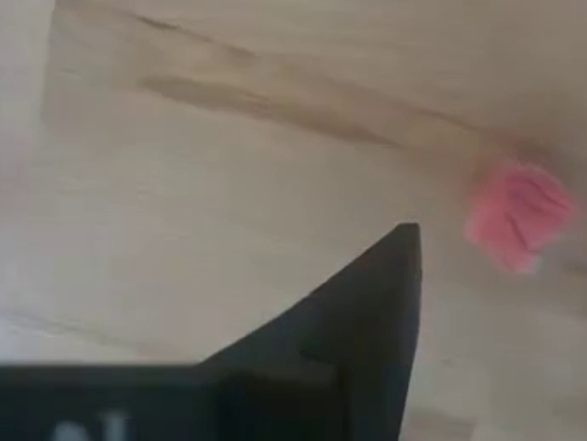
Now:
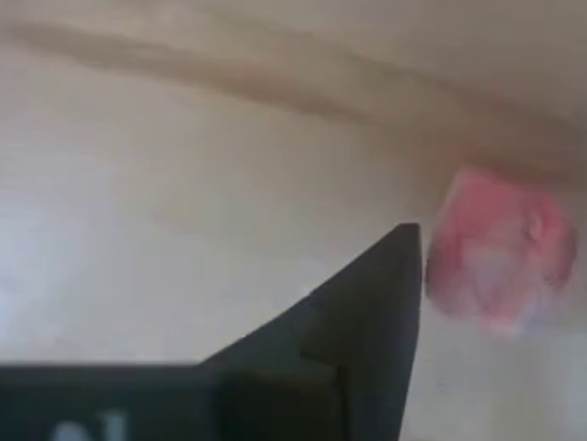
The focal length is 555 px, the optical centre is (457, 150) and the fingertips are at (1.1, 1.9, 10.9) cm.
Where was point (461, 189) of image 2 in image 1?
[473, 200]
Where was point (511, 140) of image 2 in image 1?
[509, 162]
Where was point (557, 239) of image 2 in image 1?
[548, 239]
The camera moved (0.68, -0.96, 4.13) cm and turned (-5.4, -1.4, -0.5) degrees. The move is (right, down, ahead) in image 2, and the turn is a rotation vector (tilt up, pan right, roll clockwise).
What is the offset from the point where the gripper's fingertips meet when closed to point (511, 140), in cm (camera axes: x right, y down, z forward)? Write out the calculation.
Same point in image 1: (509, 162)
Lens distortion: small
With the camera's turn undone = (509, 162) rotated by (5.4, 1.4, 0.5) degrees = (523, 110)
Disparity in y = 110 - 140 = -30 px
Pixels from centre = 110 - 150 = -40 px
Depth = (focal length × move down - pixels from centre × move ahead) / disparity = (555 × (-0.96) - (-40) × 4.13) / (-30) = (-532.8 - (-165.2)) / (-30) = -367.6 / (-30) = 12.3 cm
Right of the camera = (x - centre x) × depth / focal length = (511 - 457) × 12.3 / 555 = 1.2 cm
Down from the camera = (y - centre y) × depth / focal length = (140 - 150) × 12.3 / 555 = -0.2 cm
Offset = (right, down, depth) - fingertips = (1.2, -0.2, 12.3) - (1.1, 1.9, 10.9) = (0.1, -2.1, 1.4) cm
Would closing now pinch that exact spot? no
